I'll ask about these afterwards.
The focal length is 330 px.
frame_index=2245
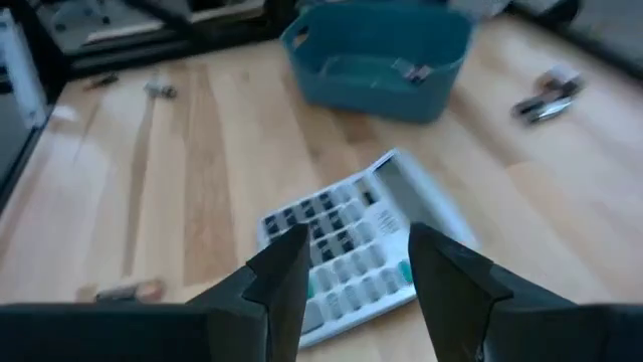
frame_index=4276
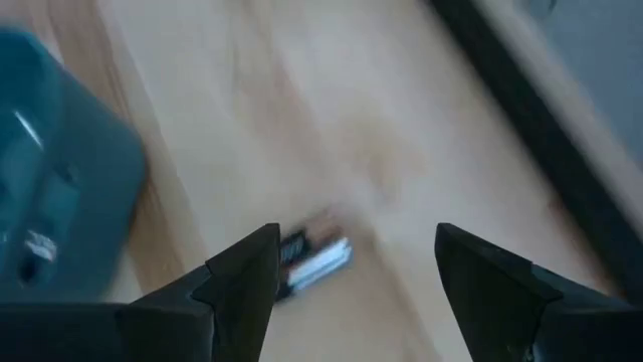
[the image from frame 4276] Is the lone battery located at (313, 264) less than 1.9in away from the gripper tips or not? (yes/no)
No.
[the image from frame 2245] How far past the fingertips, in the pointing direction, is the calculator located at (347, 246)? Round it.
5in.
